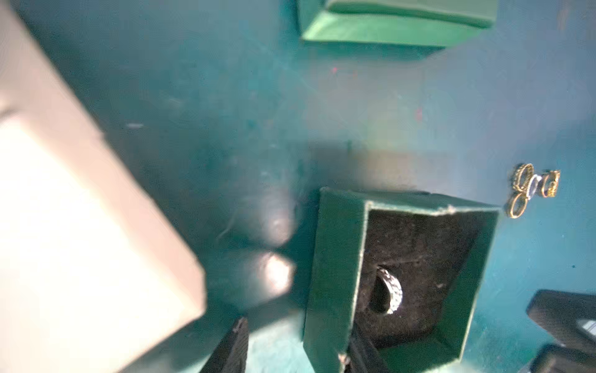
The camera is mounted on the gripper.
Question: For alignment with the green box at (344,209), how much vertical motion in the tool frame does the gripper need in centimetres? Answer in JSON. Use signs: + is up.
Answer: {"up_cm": 4.7}

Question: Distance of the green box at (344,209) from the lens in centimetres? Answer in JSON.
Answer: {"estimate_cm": 8.1}

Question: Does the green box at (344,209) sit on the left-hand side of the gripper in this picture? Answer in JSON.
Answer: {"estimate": false}

